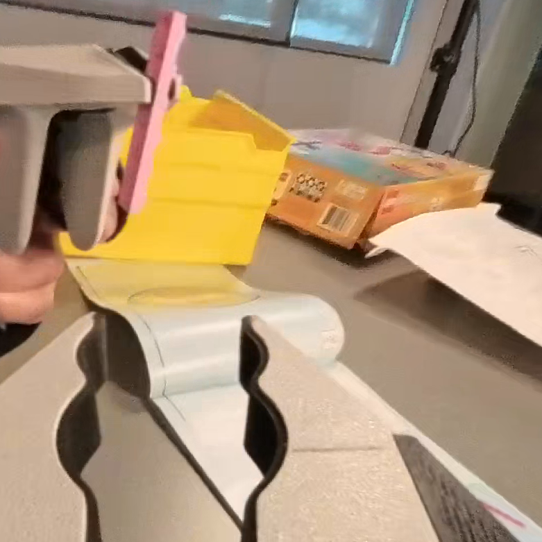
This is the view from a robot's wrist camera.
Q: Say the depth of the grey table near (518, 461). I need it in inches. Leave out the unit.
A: 12
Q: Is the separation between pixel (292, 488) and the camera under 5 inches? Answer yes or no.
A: Yes.
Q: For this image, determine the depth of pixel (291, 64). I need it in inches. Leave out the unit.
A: 135
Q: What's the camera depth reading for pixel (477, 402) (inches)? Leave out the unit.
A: 14
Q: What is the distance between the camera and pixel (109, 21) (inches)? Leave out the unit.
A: 114
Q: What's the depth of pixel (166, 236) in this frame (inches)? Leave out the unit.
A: 17
